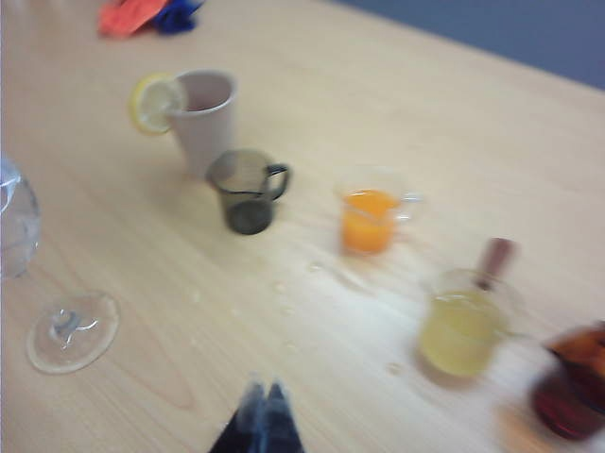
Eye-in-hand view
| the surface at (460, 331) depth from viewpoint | 306 mm |
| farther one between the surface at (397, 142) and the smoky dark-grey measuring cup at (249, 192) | the surface at (397, 142) |
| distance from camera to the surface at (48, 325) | 361 mm |
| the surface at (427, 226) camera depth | 412 mm |
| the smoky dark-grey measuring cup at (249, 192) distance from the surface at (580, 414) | 282 mm |
